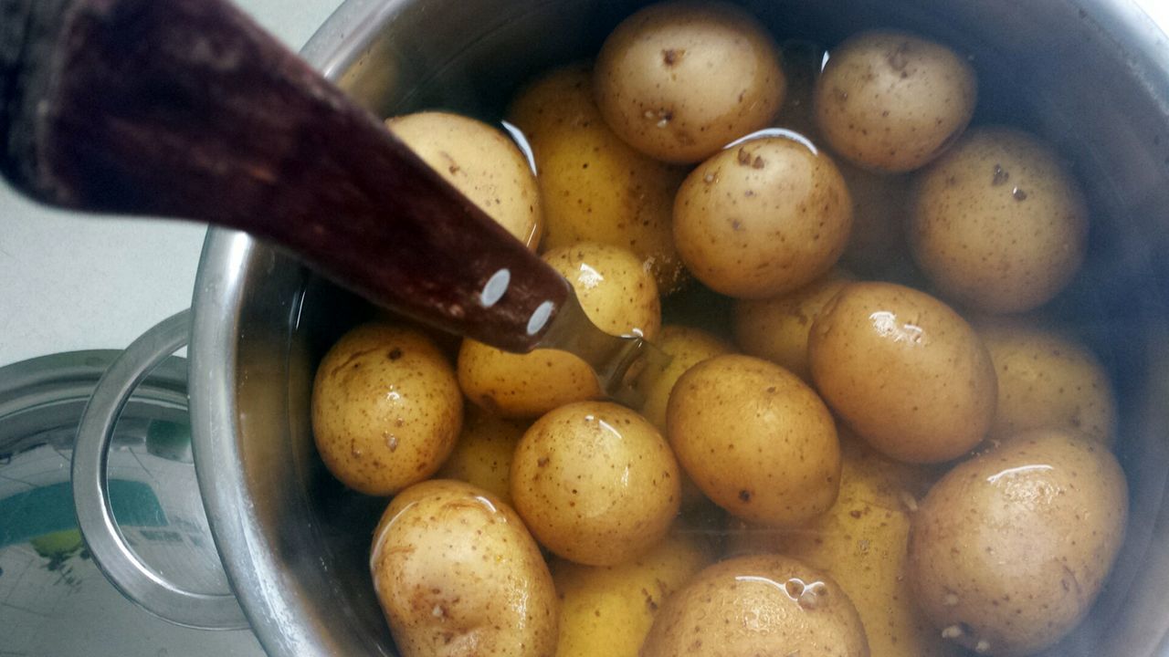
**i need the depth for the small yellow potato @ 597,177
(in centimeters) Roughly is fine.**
28 cm.

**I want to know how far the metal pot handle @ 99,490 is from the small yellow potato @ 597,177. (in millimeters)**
146 mm.

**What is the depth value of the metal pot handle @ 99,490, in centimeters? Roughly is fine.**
24 cm.

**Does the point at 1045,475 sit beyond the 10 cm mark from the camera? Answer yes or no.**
Yes.

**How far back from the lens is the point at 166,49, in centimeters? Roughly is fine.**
13 cm.

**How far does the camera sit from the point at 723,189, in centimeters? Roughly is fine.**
25 cm.

